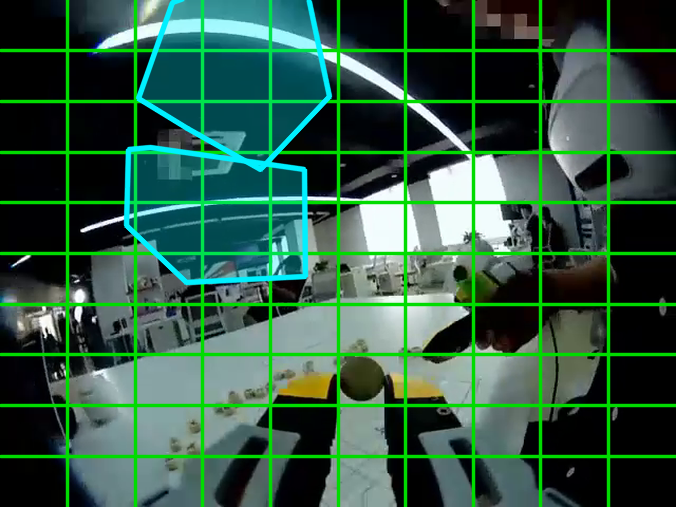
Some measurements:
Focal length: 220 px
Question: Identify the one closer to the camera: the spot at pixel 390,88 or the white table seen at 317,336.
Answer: white table seen at 317,336

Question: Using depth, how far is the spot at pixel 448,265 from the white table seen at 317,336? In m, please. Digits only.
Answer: 1.92

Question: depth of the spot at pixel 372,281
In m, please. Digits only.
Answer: 4.96

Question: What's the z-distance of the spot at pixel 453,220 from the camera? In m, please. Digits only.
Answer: 4.35

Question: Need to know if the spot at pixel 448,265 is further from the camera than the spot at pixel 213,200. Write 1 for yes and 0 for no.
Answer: 0

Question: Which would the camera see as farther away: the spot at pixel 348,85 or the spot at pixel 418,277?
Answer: spot at pixel 418,277

